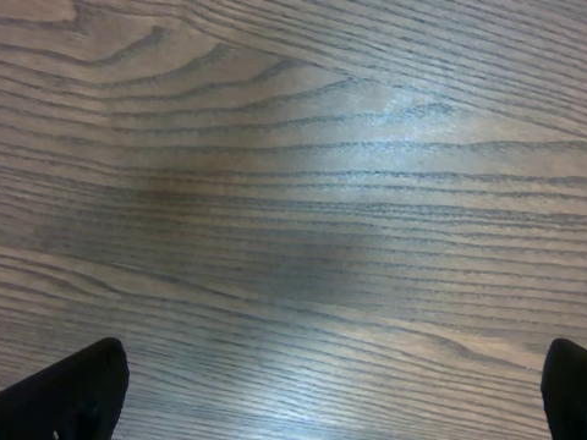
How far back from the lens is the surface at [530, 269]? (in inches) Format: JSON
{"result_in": 8.4}

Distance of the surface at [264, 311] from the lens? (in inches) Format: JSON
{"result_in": 8.6}

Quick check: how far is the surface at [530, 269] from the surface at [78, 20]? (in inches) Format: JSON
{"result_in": 10.4}

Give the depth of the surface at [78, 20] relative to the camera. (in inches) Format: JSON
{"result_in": 7.6}

